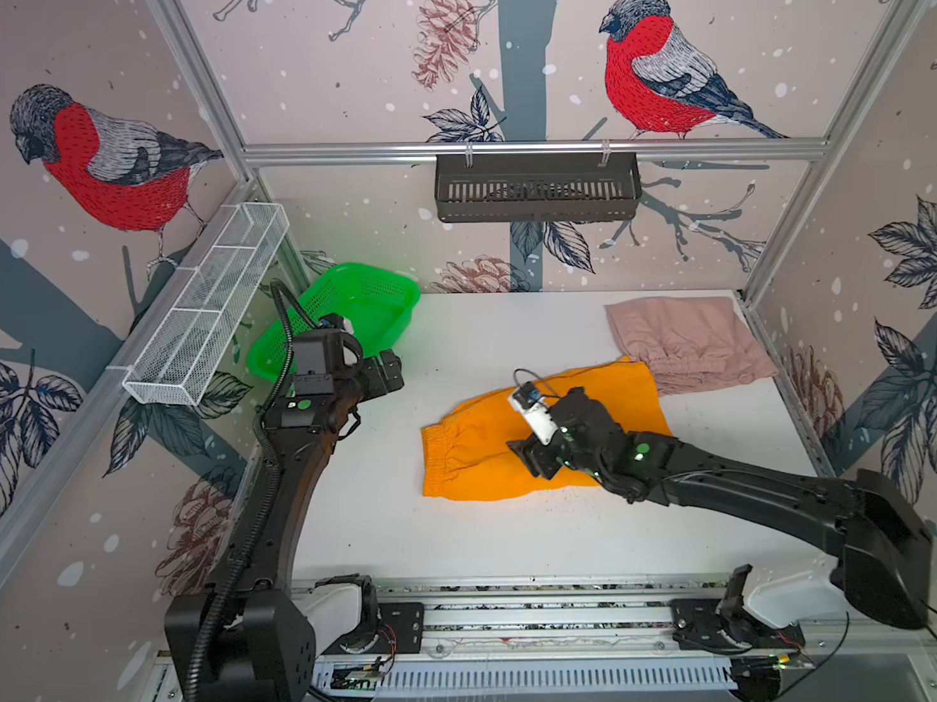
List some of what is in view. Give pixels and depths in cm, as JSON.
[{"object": "aluminium horizontal frame bar", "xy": [799, 150], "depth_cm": 93.9}]
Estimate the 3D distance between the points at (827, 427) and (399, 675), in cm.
94.8
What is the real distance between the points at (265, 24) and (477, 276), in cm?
66.5
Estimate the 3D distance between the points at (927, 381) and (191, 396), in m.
1.11
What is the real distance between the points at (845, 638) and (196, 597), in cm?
87.7
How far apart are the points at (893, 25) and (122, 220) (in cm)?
127.0
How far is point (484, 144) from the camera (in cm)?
96.0
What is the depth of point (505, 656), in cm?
72.2
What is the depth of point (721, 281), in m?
1.22
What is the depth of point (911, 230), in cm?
74.8
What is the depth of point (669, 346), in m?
1.08
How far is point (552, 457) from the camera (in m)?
0.68
